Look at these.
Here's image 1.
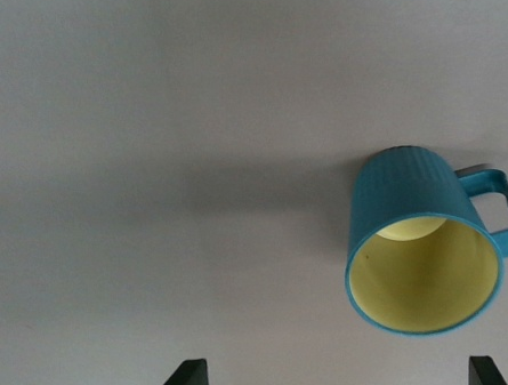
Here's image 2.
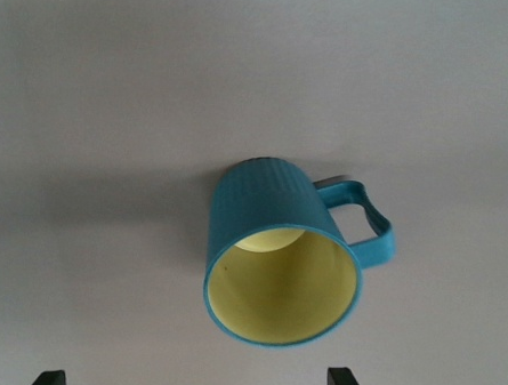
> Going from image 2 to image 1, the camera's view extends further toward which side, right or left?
left
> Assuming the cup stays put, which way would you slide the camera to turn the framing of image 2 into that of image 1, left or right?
left
